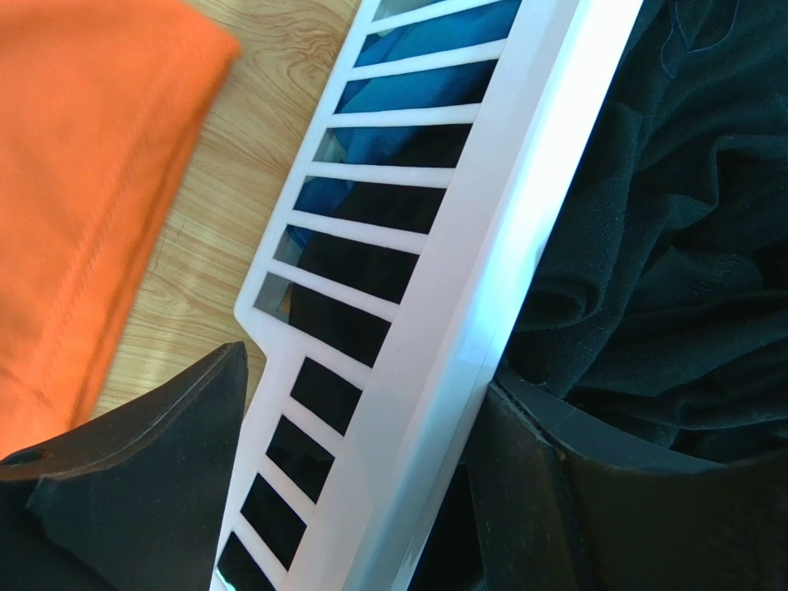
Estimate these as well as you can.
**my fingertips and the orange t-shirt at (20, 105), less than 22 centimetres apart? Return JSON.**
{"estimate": true}

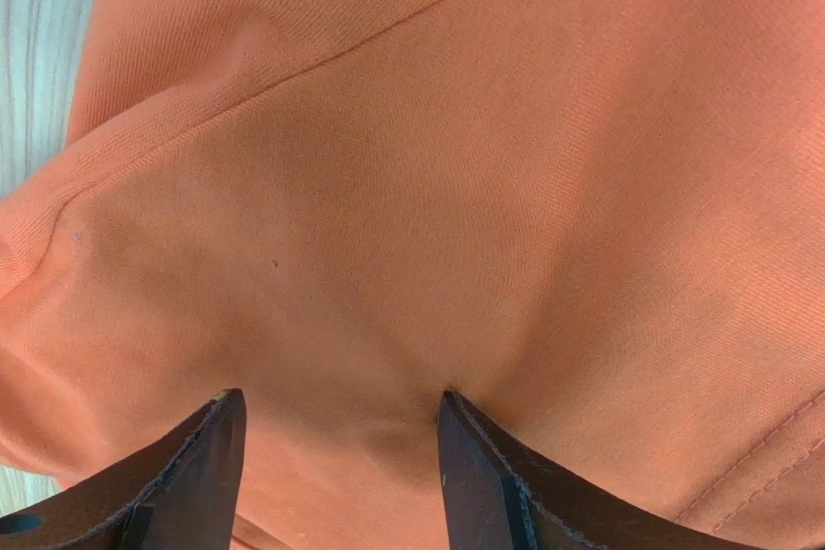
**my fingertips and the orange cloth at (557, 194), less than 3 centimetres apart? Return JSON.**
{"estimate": false}

